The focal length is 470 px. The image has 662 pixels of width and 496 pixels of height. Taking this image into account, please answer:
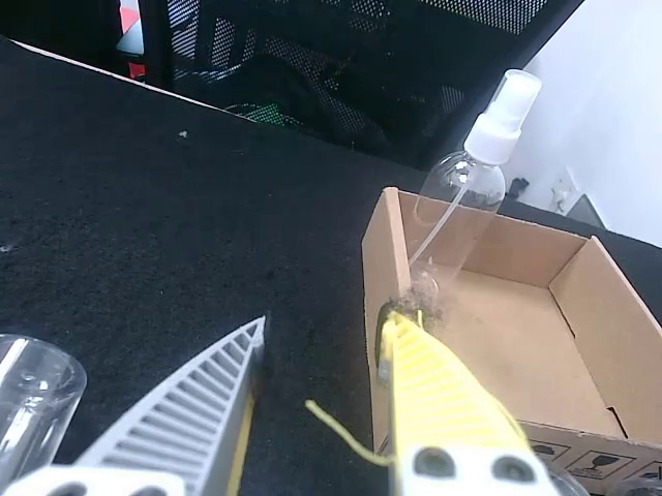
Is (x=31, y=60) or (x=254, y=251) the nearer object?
(x=254, y=251)

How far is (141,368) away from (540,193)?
1602 mm

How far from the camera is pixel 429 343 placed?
4.43 inches

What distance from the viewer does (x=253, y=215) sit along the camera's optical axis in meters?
0.34

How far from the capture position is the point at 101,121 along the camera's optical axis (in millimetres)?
370

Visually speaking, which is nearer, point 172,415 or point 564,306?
point 172,415

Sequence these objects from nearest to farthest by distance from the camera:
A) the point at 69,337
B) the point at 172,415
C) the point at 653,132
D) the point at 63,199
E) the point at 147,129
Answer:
the point at 172,415 < the point at 69,337 < the point at 63,199 < the point at 147,129 < the point at 653,132

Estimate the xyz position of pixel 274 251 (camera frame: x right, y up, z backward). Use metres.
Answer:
(-0.030, -0.007, -0.314)

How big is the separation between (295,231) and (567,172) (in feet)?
4.56

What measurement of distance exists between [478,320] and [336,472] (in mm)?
148

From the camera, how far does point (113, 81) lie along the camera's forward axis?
418 millimetres

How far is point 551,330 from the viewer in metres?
0.32

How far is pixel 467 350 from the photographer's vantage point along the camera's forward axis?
289 millimetres

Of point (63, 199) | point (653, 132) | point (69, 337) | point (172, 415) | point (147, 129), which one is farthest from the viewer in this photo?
point (653, 132)

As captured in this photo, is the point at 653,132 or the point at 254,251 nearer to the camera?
the point at 254,251

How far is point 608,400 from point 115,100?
0.42 metres

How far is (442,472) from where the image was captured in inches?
2.94

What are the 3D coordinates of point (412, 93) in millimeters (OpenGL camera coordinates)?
(114, 182, -582)

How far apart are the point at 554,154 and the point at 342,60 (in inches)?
48.24

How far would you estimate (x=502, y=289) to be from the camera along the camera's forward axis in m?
0.34

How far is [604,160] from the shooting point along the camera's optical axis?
1288 mm

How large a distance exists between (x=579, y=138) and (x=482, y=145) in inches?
54.79

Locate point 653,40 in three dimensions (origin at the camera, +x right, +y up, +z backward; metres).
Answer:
(0.841, 0.506, -1.178)
